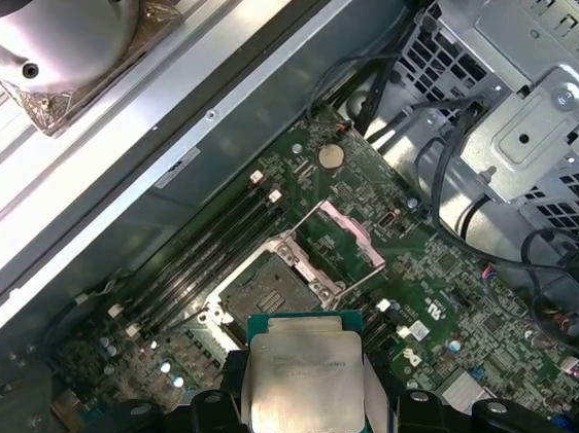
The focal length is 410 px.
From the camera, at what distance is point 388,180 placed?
0.325m

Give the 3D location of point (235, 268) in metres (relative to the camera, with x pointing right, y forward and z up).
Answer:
(-0.042, 0.321, -0.041)

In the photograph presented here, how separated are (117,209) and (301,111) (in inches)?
7.29

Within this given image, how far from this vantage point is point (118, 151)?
1.149ft

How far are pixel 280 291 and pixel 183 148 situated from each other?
6.68 inches

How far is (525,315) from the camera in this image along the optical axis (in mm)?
319

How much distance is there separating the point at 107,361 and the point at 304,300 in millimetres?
162

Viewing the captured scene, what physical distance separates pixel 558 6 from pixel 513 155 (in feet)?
0.319

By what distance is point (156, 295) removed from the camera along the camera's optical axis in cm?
31.9

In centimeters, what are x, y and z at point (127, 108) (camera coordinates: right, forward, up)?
(-14.2, 35.3, 9.5)

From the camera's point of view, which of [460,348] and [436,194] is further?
[460,348]

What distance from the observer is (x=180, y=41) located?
0.355 m

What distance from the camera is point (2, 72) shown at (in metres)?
0.314

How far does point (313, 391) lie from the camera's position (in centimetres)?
14.9

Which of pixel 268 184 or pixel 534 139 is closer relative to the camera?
pixel 534 139

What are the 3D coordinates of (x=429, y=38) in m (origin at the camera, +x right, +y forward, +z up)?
(0.094, 0.274, 0.120)

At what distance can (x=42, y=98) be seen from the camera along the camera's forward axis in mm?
343

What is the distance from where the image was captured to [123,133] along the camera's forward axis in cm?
35.2

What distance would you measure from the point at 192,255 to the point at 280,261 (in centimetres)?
7.0

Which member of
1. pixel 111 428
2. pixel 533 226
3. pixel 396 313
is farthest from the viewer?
pixel 533 226

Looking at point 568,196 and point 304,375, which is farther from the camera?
point 568,196

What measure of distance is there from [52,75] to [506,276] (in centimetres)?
40.1

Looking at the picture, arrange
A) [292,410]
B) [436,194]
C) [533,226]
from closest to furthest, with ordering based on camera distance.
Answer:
[292,410], [436,194], [533,226]
